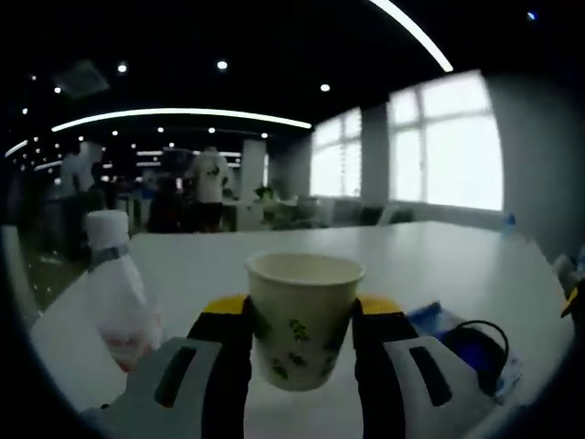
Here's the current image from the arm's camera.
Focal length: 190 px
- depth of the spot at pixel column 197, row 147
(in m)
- 4.820 m.
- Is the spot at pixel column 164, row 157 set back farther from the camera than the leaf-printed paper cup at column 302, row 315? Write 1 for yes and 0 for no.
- 1
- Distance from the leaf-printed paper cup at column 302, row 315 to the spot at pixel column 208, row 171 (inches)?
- 97.8 in.
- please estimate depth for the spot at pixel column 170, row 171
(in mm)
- 2491 mm.
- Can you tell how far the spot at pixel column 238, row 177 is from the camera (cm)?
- 530.9 cm.
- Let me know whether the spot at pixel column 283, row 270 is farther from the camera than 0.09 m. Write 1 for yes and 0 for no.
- 1
